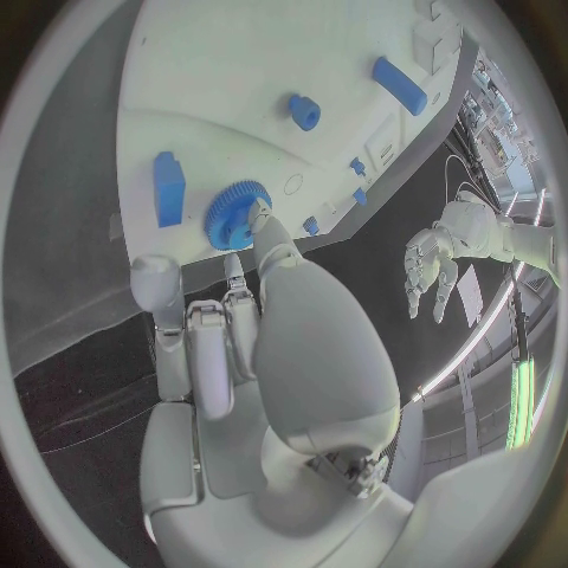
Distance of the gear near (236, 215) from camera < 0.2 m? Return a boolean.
True
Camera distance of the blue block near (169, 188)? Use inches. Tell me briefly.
The z-distance from the camera to the blue block near (169, 188) is 2.1 in.
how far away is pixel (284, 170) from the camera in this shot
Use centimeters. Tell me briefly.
In camera coordinates, pixel (284, 170) has a depth of 12.9 cm.
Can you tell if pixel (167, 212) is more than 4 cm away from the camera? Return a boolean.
True
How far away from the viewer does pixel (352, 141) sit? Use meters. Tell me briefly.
Measured from the camera, pixel (352, 141) is 0.140 m away.
